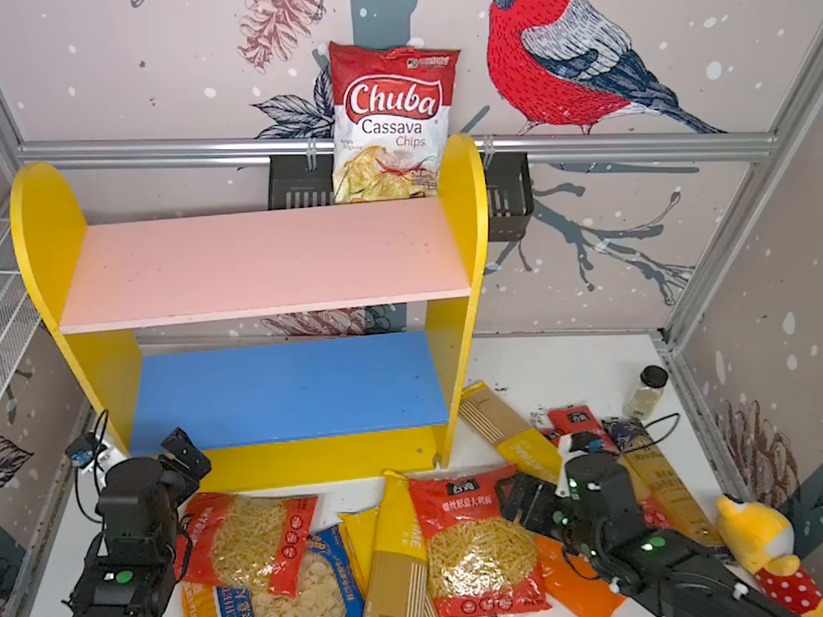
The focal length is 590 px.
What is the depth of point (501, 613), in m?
0.852
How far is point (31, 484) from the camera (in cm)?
100.5
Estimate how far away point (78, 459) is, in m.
0.682
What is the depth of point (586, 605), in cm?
85.3
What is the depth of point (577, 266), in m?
1.168
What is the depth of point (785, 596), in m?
0.834
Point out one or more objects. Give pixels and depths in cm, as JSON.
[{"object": "small spice bottle", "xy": [645, 396], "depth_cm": 104.9}]
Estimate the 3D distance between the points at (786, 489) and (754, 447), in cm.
9.6
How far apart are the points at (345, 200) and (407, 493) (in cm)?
46.8
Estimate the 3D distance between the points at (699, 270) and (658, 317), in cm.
12.5
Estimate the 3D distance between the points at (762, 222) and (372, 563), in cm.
88.0
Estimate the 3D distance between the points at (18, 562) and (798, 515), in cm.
124.6
